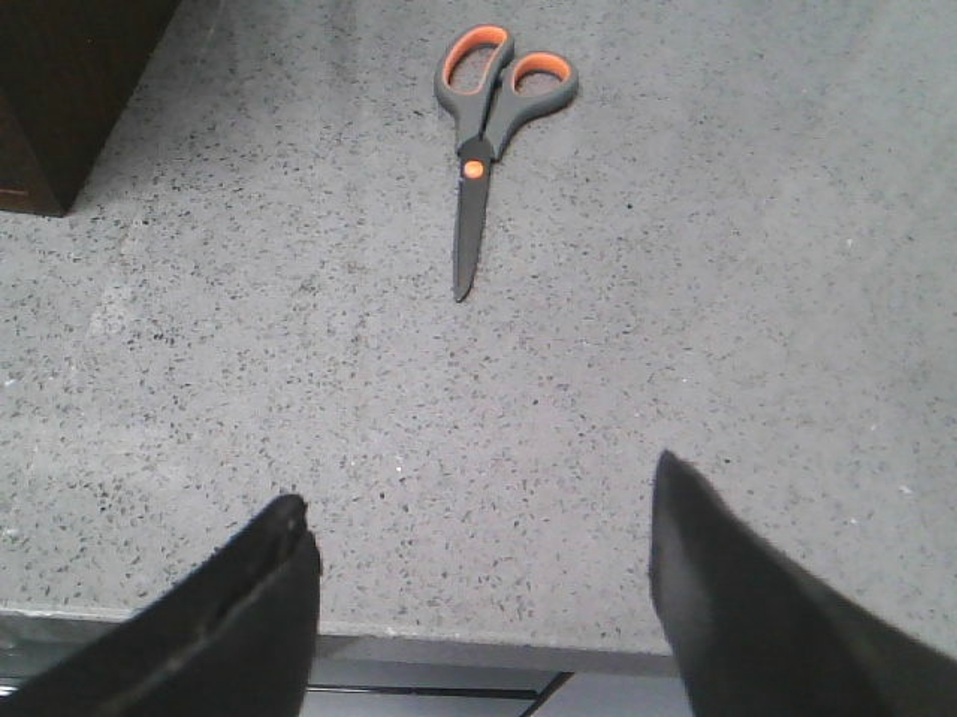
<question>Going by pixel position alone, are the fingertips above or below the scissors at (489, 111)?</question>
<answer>below</answer>
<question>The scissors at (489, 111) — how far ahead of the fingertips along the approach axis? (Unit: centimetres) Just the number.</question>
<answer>32.4</answer>
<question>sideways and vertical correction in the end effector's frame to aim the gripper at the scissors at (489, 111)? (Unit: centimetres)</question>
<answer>right by 0.3, then up by 4.7</answer>
